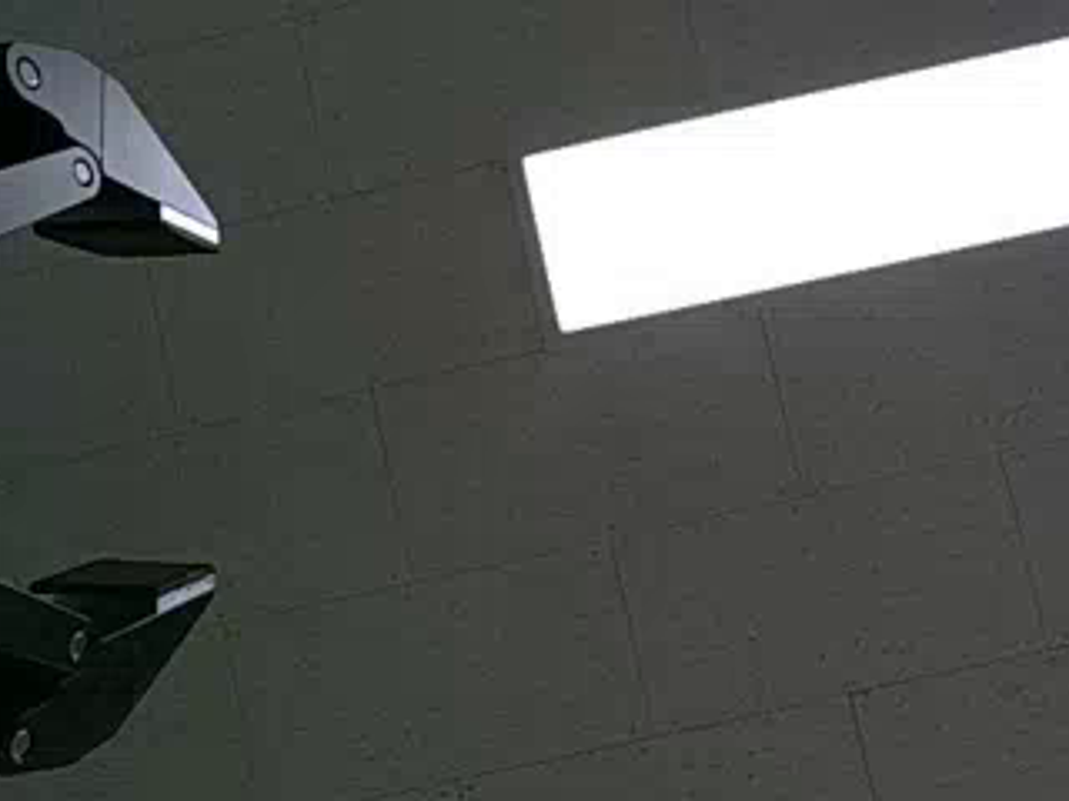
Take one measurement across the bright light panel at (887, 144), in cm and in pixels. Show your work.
Real span ≈ 27.8 cm
Opposite edges: (874, 82), (912, 258)
Span in the image = √((912 - 874)² + (258 - 82)²) = 180 px
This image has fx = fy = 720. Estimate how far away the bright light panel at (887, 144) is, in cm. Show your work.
Distance = focal length · real span / span in the image = 720 · 27.8 / 180 = 111.2 cm
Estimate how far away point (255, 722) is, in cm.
106.3
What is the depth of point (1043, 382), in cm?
106.4
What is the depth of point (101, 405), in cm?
108.7
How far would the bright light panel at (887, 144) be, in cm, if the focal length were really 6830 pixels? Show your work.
Distance = focal length · real span / span in the image = 6830 · 27.8 / 180 = 1054.9 cm
